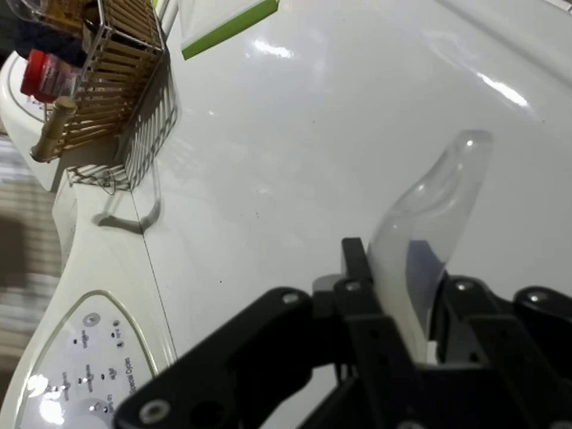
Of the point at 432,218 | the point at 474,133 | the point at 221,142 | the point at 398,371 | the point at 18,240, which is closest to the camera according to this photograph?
the point at 398,371

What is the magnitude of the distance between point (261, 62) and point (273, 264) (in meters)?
0.202

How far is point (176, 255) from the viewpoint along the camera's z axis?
54.5 cm

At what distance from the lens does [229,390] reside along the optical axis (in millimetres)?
91

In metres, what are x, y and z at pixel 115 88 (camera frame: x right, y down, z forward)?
(-0.238, -0.177, 0.627)

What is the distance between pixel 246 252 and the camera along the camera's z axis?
1.400 feet

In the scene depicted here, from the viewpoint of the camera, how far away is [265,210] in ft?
1.339

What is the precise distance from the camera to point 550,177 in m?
0.214

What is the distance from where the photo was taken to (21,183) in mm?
1115

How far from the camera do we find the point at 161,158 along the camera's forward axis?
2.029 ft

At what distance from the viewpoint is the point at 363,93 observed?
0.324 metres

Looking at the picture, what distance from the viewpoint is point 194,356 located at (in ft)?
0.324

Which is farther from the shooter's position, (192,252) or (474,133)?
(192,252)

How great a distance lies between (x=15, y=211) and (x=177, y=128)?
66.8 centimetres

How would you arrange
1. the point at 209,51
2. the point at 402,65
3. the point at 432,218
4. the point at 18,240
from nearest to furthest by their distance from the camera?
the point at 432,218, the point at 402,65, the point at 209,51, the point at 18,240

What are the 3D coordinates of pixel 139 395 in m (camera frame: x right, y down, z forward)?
(-0.029, 0.036, 0.088)

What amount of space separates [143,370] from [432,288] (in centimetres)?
43.4

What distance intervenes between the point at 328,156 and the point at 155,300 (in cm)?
32.7

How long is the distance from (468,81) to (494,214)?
0.272 feet

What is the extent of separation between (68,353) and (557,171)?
505mm

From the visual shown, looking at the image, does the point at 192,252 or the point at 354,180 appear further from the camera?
the point at 192,252

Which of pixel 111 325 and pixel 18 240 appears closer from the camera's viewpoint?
pixel 111 325

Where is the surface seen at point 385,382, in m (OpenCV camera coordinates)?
(0.019, 0.032, 0.081)
